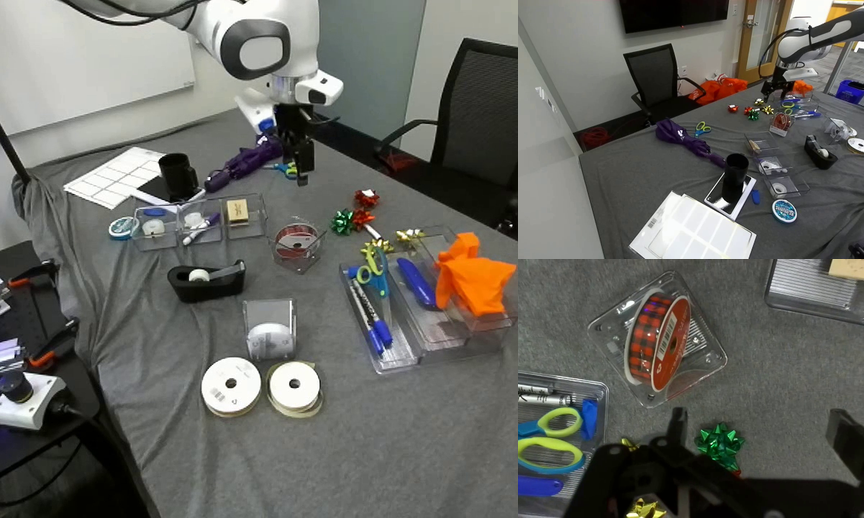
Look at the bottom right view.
farther from camera: the pen tray at x=603, y=413 or the three-part tray at x=805, y=286?
Answer: Of the pair the pen tray at x=603, y=413 and the three-part tray at x=805, y=286, the one farther out is the pen tray.
Of the green bow at x=720, y=440 and the surface at x=545, y=468, which sits deeper in the scene?
Answer: Comparing how far the green bow at x=720, y=440 and the surface at x=545, y=468 are from the camera, the farther is the green bow at x=720, y=440.
Compute the norm of the vector from the pen tray at x=603, y=413 to the three-part tray at x=805, y=286. Round it.
Answer: Taking depth into account, the pen tray at x=603, y=413 and the three-part tray at x=805, y=286 are 30 cm apart.
Along the camera's viewing axis, how much farther is the surface at x=798, y=289 than the surface at x=835, y=500? Round it.
Answer: From the camera, the surface at x=798, y=289 is more distant than the surface at x=835, y=500 by 22 cm.
